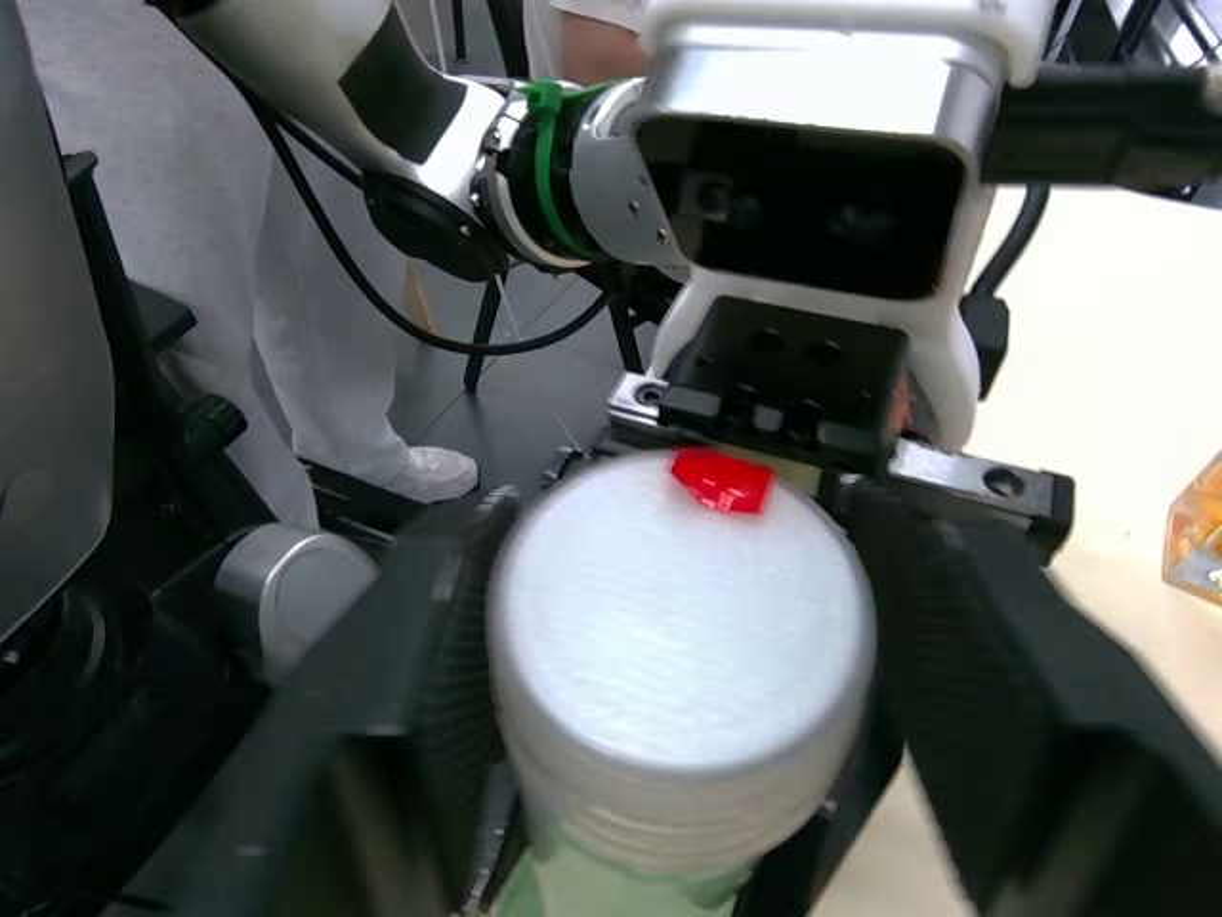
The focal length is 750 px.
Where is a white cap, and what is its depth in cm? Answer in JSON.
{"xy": [684, 644], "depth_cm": 7.6}
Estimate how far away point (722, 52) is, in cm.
10.0
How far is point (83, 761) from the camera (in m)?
0.354
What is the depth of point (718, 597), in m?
0.080
